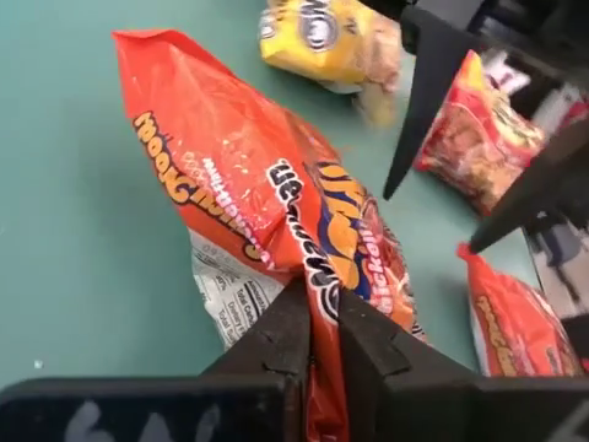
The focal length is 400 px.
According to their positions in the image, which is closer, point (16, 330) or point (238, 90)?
point (16, 330)

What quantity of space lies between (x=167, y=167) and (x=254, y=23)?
172 millimetres

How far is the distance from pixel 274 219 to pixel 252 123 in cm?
3.0

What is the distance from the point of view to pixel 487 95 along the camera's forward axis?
321mm

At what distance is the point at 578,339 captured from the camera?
6.520 feet

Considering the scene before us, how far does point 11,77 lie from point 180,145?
0.066 metres

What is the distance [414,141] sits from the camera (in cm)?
17.3

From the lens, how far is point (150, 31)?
11.5cm

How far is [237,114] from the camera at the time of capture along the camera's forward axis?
11.0cm

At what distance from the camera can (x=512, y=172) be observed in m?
0.336

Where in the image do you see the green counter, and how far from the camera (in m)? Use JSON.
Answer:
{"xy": [5, 184], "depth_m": 0.107}

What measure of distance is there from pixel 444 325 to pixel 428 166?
0.128 meters

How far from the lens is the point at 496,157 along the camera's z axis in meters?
0.317

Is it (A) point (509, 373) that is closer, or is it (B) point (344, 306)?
(B) point (344, 306)

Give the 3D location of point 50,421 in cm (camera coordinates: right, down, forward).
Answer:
(-2.3, 1.9, 3.5)

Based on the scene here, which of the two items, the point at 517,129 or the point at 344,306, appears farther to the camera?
the point at 517,129

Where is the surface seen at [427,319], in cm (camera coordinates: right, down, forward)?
(7.3, 5.5, 22.2)

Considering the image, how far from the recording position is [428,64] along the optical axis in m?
0.159
